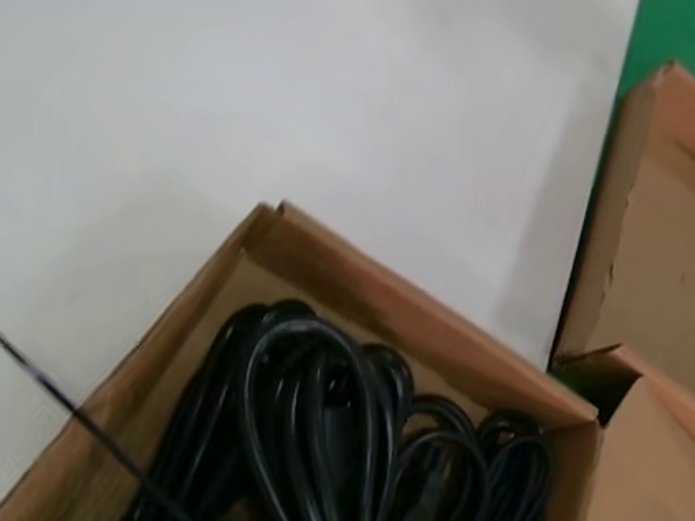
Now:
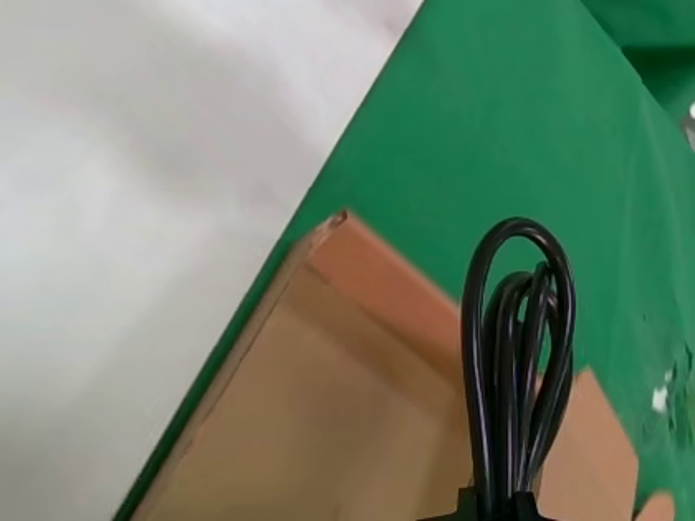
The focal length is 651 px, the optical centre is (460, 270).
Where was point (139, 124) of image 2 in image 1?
[526, 18]
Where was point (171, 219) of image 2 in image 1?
[557, 80]
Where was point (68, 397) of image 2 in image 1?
[536, 189]
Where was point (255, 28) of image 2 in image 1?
out of view
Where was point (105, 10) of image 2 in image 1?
out of view
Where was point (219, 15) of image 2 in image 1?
out of view
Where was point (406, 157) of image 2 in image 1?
[677, 29]
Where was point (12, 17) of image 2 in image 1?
out of view
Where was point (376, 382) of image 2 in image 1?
[690, 193]
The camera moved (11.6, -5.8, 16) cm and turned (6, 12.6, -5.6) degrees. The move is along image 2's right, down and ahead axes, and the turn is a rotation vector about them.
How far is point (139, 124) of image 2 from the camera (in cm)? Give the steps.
Match in image 1: (526, 18)
Lens distortion: small
Without the rotation = (526, 18) rotated by (-6, -12.6, 5.6) degrees = (403, 94)
Parallax in x = 403 − 139 = 264 px
Pixels from centre = 403 − 460 = -57 px
Depth = (focal length × move right − pixels from centre × move ahead) ÷ parallax = (651 × 11.6 − (-57) × 16) ÷ 264 = (7551.6 − (-912)) ÷ 264 = 8463.6 ÷ 264 = 32.1 cm
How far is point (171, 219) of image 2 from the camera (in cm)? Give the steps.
Match in image 1: (557, 80)
Lens distortion: small
Without the rotation = (557, 80) rotated by (-6, -12.6, 5.6) degrees = (427, 157)
Parallax in x = 427 − 171 = 256 px
Pixels from centre = 427 − 460 = -33 px
Depth = (focal length × move right − pixels from centre × move ahead) ÷ parallax = (651 × 11.6 − (-33) × 16) ÷ 256 = (7551.6 − (-528)) ÷ 256 = 8079.6 ÷ 256 = 31.6 cm
